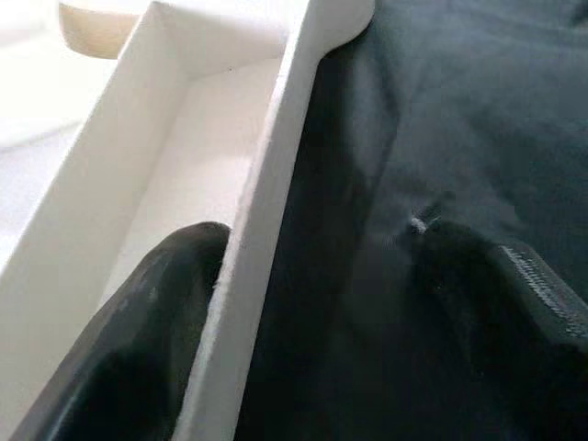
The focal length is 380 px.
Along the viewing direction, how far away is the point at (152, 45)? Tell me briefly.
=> Estimated at 0.156 m.
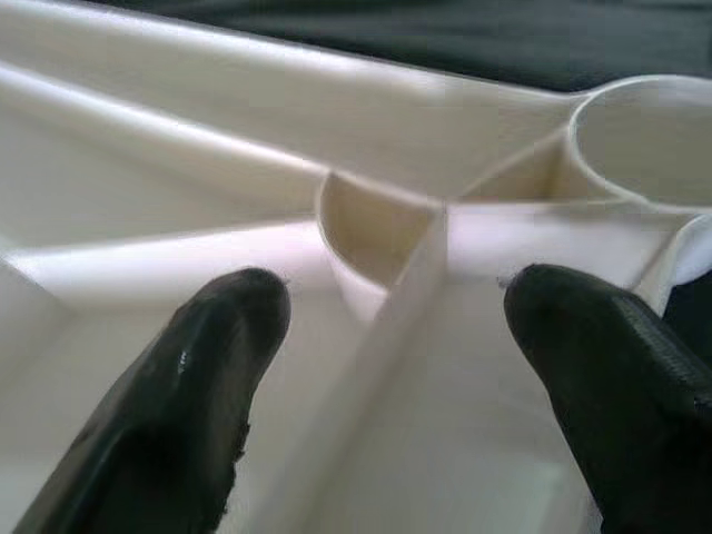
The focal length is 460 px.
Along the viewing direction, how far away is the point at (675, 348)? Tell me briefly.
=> Estimated at 0.064 m.
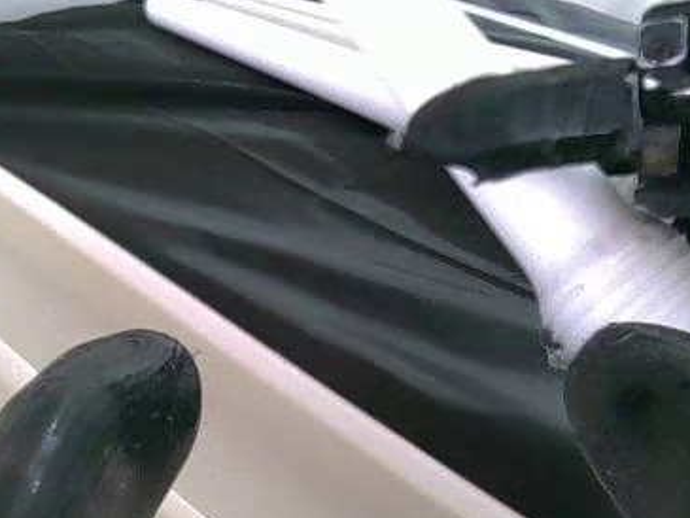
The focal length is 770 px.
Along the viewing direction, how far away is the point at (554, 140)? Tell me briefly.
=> Estimated at 0.223 m.
